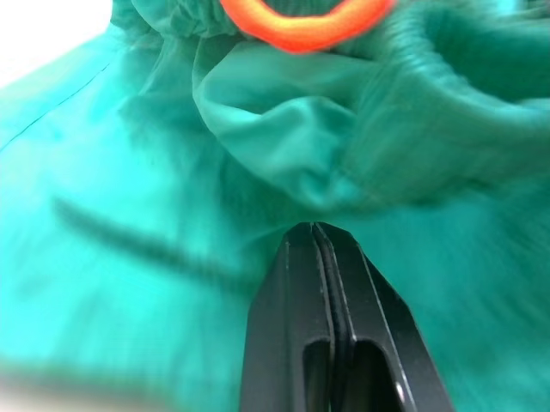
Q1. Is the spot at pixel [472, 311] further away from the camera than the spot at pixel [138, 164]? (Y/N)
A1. N

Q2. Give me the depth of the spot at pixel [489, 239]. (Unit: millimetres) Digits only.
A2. 87

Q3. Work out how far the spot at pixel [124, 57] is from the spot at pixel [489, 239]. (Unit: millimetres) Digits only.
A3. 153

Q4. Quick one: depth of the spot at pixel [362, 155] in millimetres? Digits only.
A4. 77

